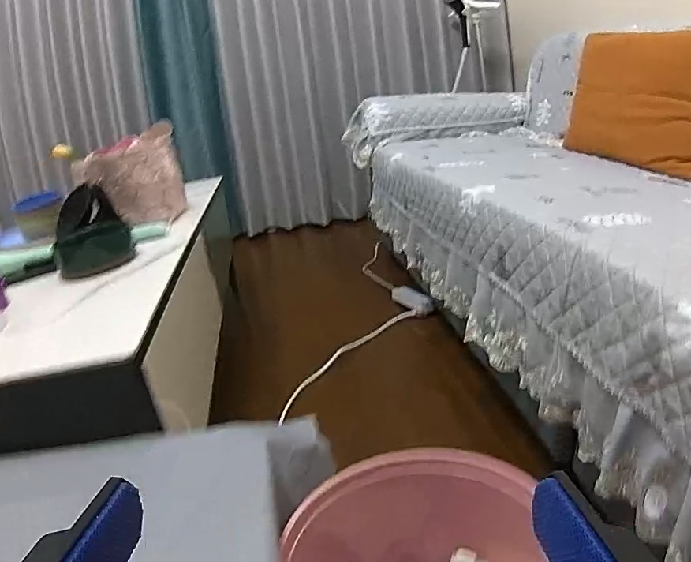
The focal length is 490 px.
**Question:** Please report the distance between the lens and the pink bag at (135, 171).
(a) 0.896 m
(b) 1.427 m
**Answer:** (a)

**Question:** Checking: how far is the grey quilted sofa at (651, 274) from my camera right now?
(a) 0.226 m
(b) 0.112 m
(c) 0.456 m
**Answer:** (c)

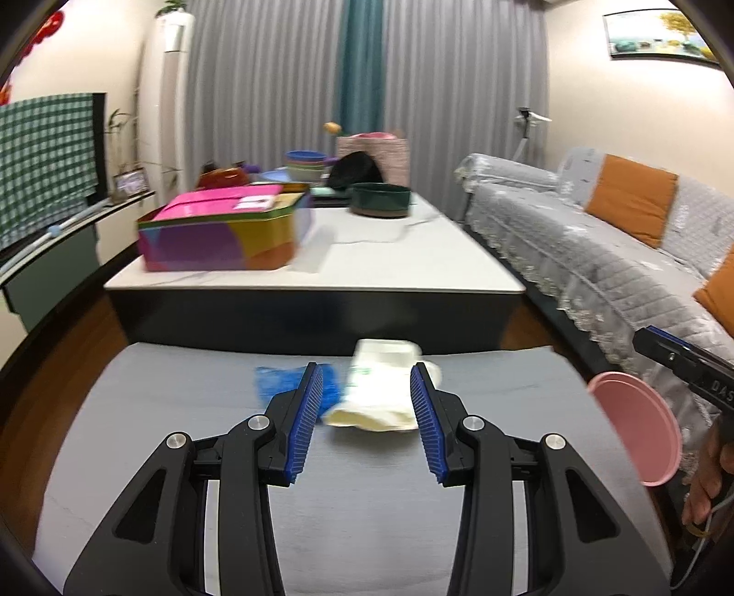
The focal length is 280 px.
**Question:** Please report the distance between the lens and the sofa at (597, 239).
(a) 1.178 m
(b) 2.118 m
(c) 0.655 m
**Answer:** (c)

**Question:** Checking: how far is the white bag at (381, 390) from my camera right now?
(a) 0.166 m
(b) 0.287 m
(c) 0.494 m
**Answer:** (b)

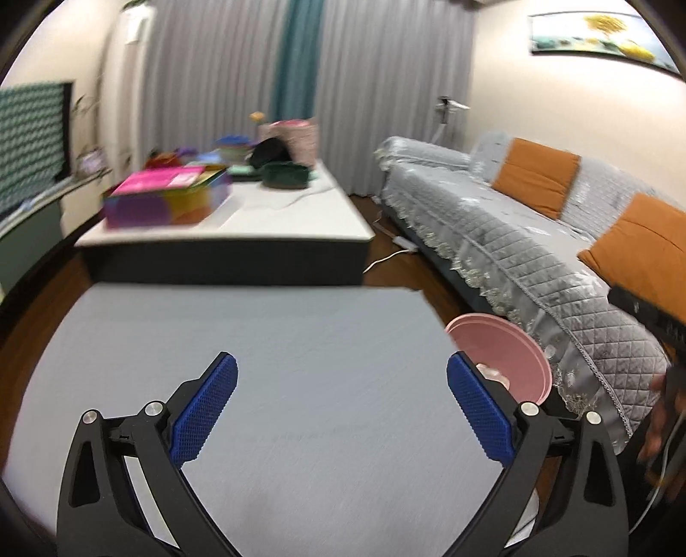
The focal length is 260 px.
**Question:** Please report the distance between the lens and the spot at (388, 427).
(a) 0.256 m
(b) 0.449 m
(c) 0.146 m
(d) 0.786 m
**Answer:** (a)

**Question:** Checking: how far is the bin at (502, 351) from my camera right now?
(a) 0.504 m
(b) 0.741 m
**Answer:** (a)

